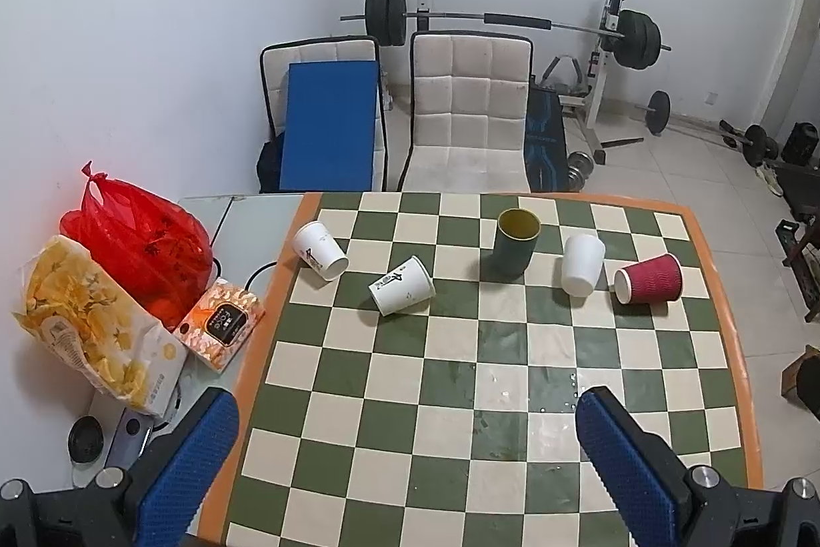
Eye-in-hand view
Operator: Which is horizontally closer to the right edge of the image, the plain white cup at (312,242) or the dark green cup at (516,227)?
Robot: The dark green cup.
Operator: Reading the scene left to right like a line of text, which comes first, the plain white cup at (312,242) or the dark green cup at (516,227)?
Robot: The plain white cup.
